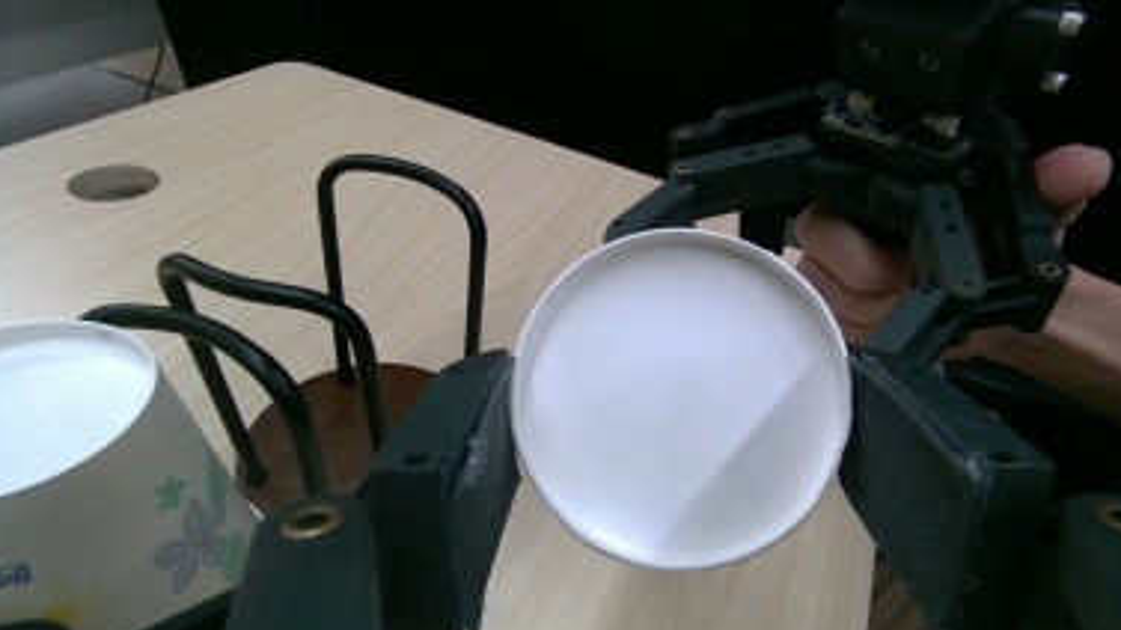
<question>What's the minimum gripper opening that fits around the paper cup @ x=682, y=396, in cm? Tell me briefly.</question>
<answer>Maybe 4.8 cm.</answer>
